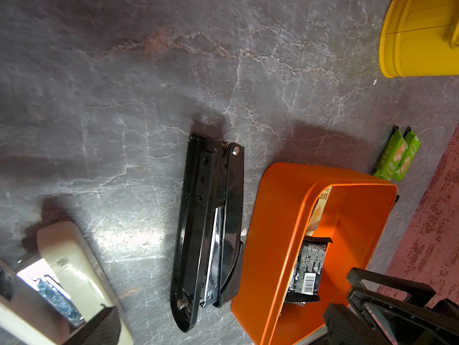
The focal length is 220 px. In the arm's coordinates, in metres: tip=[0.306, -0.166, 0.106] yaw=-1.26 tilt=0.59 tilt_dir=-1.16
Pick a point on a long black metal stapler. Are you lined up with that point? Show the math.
Long black metal stapler: pixel (216, 193)
Spot straight below the gripper: (155, 219)
Error right in the image: about 0.036 m
Error up in the image: about 0.023 m
Image right, in the arm's axes = (cos(yaw), sin(yaw)) = (cos(-1.26), sin(-1.26)) = (0.306, -0.952)
Image up, in the arm's axes = (-sin(yaw), cos(yaw)) = (0.952, 0.306)
Move = error right * image right + error up * image up = 0.036 * (0.306, -0.952) + 0.023 * (0.952, 0.306) = (0.033, -0.027) m
New position = tip + move = (0.306, -0.166) + (0.033, -0.027) = (0.339, -0.193) m
Length of the move = sqrt(0.033^2 + (-0.027)^2) = 0.043 m
Lined up (within 0.02 m)? 0.043 >= 0.02, so no
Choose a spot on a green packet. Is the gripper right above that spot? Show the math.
Green packet: pixel (412, 139)
Spot straight below the gripper: (155, 219)
Error right in the image: about 0.429 m
Error up in the image: about 0.015 m
Image right, in the arm's axes = (cos(yaw), sin(yaw)) = (cos(-1.26), sin(-1.26)) = (0.306, -0.952)
Image up, in the arm's axes = (-sin(yaw), cos(yaw)) = (0.952, 0.306)
Move = error right * image right + error up * image up = 0.429 * (0.306, -0.952) + 0.015 * (0.952, 0.306) = (0.146, -0.404) m
New position = tip + move = (0.306, -0.166) + (0.146, -0.404) = (0.452, -0.570) m
Length of the move = sqrt(0.146^2 + (-0.404)^2) = 0.430 m
Lined up (within 0.02 m)? 0.430 >= 0.02, so no
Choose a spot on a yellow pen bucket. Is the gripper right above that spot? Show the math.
Yellow pen bucket: pixel (440, 37)
Spot straight below the gripper: (155, 219)
Error right in the image: about 0.269 m
Error up in the image: about 0.129 m
Image right, in the arm's axes = (cos(yaw), sin(yaw)) = (cos(-1.26), sin(-1.26)) = (0.306, -0.952)
Image up, in the arm's axes = (-sin(yaw), cos(yaw)) = (0.952, 0.306)
Move = error right * image right + error up * image up = 0.269 * (0.306, -0.952) + 0.129 * (0.952, 0.306) = (0.205, -0.217) m
New position = tip + move = (0.306, -0.166) + (0.205, -0.217) = (0.511, -0.383) m
Length of the move = sqrt(0.205^2 + (-0.217)^2) = 0.299 m
Lined up (within 0.02 m)? 0.299 >= 0.02, so no
